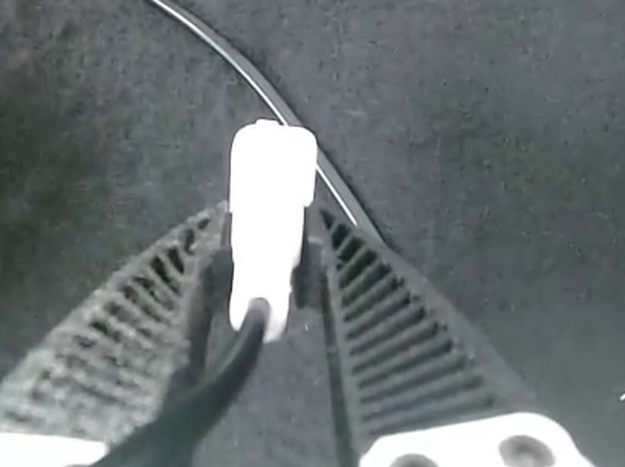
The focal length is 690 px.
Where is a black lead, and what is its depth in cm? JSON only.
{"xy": [199, 405], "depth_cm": 9.0}
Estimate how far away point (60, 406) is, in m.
0.08
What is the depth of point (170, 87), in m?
0.19
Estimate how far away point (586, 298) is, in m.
0.18
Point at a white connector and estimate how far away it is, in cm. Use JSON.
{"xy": [271, 183], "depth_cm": 12.5}
